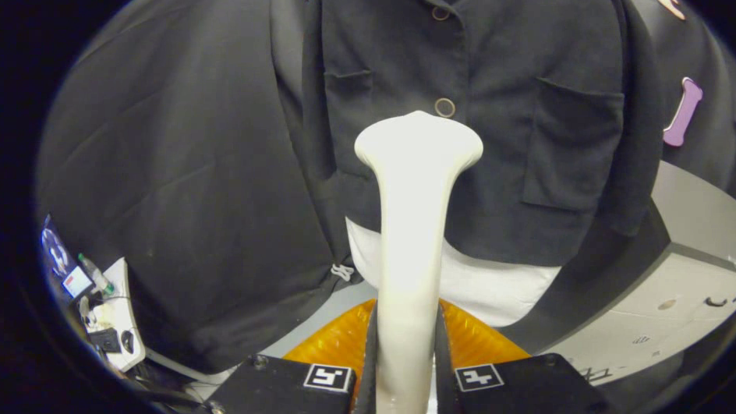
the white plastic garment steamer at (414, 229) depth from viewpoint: 12.8 centimetres.
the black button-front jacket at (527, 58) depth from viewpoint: 15.2 centimetres.
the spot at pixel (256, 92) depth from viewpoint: 75.3 centimetres.
